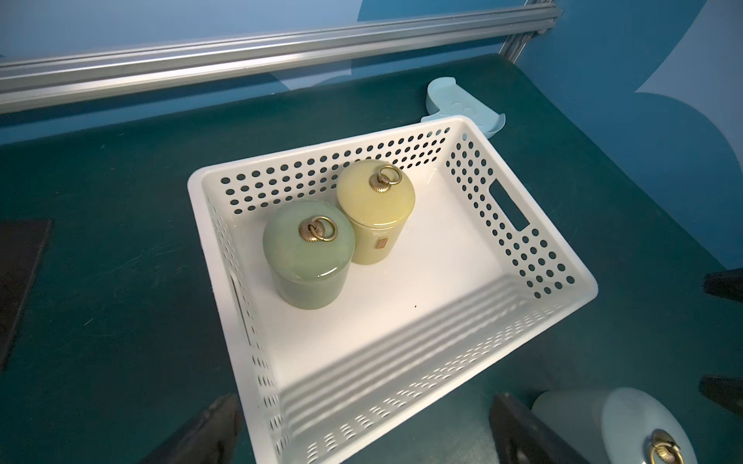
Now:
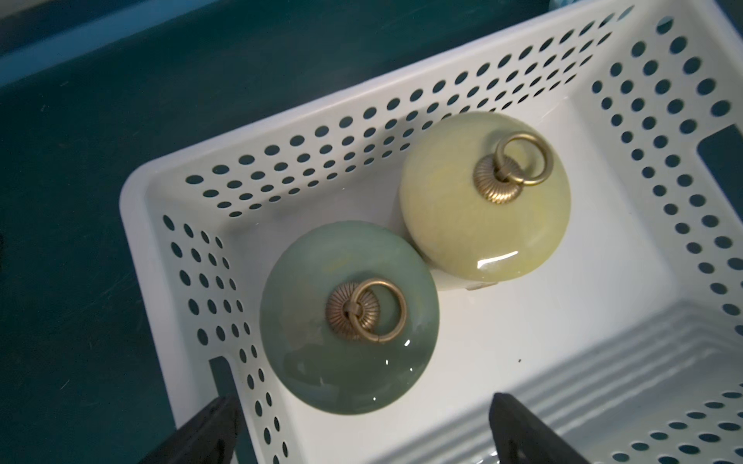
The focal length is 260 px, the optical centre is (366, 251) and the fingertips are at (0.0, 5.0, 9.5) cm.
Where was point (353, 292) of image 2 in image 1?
[311, 220]
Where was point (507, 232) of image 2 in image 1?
[385, 204]
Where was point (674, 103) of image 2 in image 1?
[475, 170]
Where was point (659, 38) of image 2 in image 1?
[464, 142]
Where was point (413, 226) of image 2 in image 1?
[343, 204]
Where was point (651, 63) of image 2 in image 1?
[464, 152]
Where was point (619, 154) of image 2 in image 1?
[463, 197]
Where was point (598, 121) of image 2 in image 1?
[451, 181]
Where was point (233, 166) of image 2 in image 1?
[248, 176]
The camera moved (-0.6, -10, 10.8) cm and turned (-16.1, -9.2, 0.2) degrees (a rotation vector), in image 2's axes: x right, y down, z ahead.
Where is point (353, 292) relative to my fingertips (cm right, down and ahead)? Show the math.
Same point in image 1: (311, 220)
Lens distortion: small
With the camera's turn undone = (311, 220) rotated by (16.1, 9.2, -0.2) degrees = (351, 143)
Disparity in y = 143 - 292 = -149 px
Pixels from centre = 143 - 251 = -108 px
Depth = (focal length · move down - pixels from centre · move ahead) / disparity = (260 · (-10) - (-108) · 10.8) / (-149) = (-2600 - (-1166.4)) / (-149) = -1433.6 / (-149) = 9.6 cm
Right of the camera = (x - centre x) · depth / focal length = (353 - 366) · 9.6 / 260 = -0.5 cm
Down from the camera = (y - centre y) · depth / focal length = (292 - 251) · 9.6 / 260 = 1.5 cm
Offset = (right, down, depth) - fingertips = (-0.5, 1.5, 9.6) - (0.0, 5.0, 9.5) = (-0.5, -3.5, 0.1) cm
If I closed now, would that point be between the fingertips? no
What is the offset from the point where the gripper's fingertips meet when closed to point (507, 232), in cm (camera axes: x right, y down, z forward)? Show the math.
Same point in image 1: (385, 204)
Lens distortion: small
With the camera's turn undone = (385, 204) rotated by (16.1, 9.2, -0.2) degrees = (432, 119)
Disparity in y = 119 - 232 = -113 px
Pixels from centre = 119 - 251 = -132 px
Depth = (focal length · move down - pixels from centre · move ahead) / disparity = (260 · (-10) - (-132) · 10.8) / (-113) = (-2600 - (-1425.6)) / (-113) = -1174.4 / (-113) = 10.4 cm
Right of the camera = (x - centre x) · depth / focal length = (507 - 366) · 10.4 / 260 = 5.6 cm
Down from the camera = (y - centre y) · depth / focal length = (232 - 251) · 10.4 / 260 = -0.8 cm
Offset = (right, down, depth) - fingertips = (5.6, -0.8, 10.4) - (0.0, 5.0, 9.5) = (5.6, -5.8, 0.9) cm
If I closed now, would that point be between the fingertips? no
